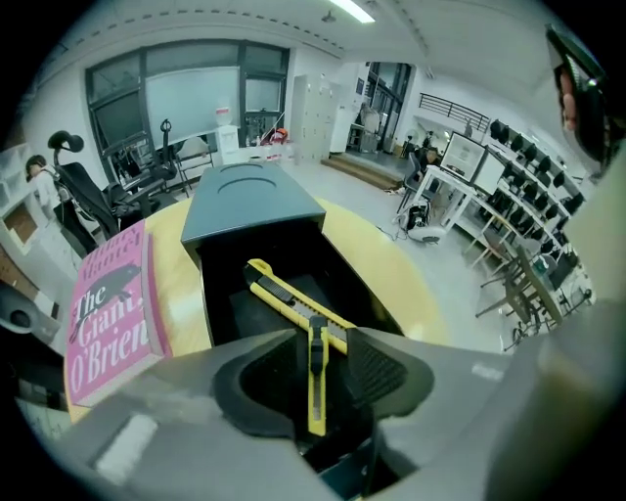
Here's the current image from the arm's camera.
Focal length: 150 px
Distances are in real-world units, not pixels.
Tell me the distance between the spot at pixel (451, 226) and the spot at pixel (437, 253).
Answer: about 1.2 ft
Tell me the distance between the spot at pixel (360, 132) and the spot at pixel (373, 174).
Answer: about 6.5 ft
Tell me the distance between the spot at pixel (271, 143) and the spot at pixel (402, 239).
Answer: about 9.6 ft
